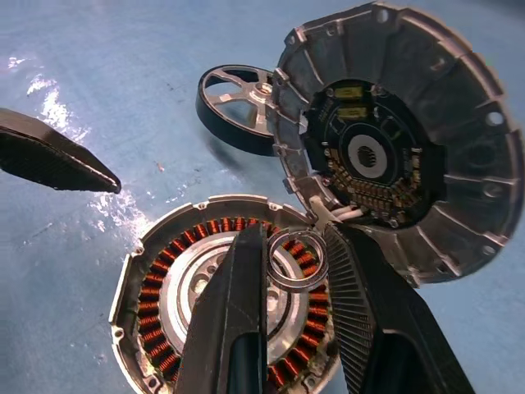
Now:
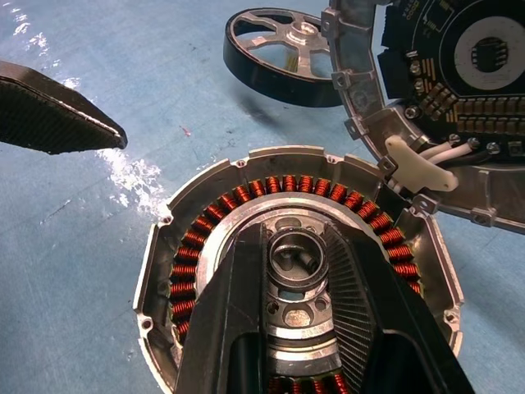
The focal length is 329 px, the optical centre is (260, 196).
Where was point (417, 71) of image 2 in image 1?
[329, 155]
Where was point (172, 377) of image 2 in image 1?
[138, 377]
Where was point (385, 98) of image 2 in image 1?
[309, 169]
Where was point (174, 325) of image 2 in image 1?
[140, 335]
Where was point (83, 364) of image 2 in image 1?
[59, 366]
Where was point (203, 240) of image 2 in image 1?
[167, 268]
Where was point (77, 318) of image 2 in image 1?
[55, 328]
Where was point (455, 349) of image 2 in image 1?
hidden
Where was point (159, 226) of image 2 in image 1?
[132, 255]
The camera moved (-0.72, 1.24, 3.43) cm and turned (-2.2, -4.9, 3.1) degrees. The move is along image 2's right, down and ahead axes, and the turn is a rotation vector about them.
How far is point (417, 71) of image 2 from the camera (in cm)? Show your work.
Same point in image 1: (329, 155)
Lens distortion: small
With the camera's turn undone = (329, 155) rotated by (2.2, 4.9, -3.1) degrees = (357, 137)
Parallax in y = 137 - 71 = 66 px
Pixels from centre = 137 - 196 = -59 px
Depth = (focal length * move down - pixels from centre * move ahead) / parallax = (329 * 1.24 - (-59) * 3.43) / 66 = (407.96 - (-202.37)) / 66 = 610.33 / 66 = 9.2 cm
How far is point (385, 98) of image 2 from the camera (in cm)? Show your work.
Same point in image 1: (309, 169)
Lens distortion: small
With the camera's turn undone = (309, 169) rotated by (2.2, 4.9, -3.1) degrees = (337, 152)
Parallax in y = 152 - 98 = 54 px
Pixels from centre = 152 - 196 = -44 px
Depth = (focal length * move down - pixels from centre * move ahead) / parallax = (329 * 1.24 - (-44) * 3.43) / 54 = (407.96 - (-150.92)) / 54 = 558.88 / 54 = 10.3 cm
